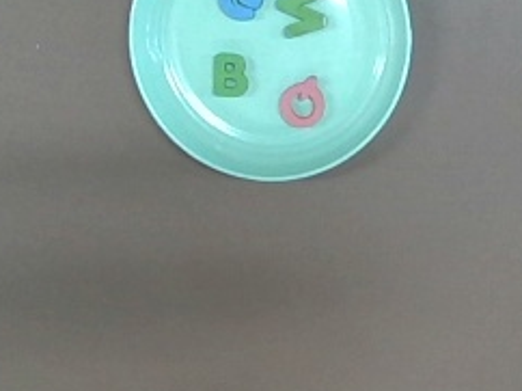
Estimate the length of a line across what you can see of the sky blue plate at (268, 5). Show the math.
Physical size ≈ 19.8 cm
Edge pixels: (130, 37), (410, 37)
Size in the image = 410 − 130 = 280 px
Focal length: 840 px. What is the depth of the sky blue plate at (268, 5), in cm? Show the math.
Depth = focal length × physical size / size in the image = 840 × 19.8 / 280 = 59.4 cm
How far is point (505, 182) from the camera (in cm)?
62.2
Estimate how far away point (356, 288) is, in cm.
64.0
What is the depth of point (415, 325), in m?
0.645
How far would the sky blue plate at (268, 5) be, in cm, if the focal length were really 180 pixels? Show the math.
Depth = focal length × physical size / size in the image = 180 × 19.8 / 280 = 12.7 cm
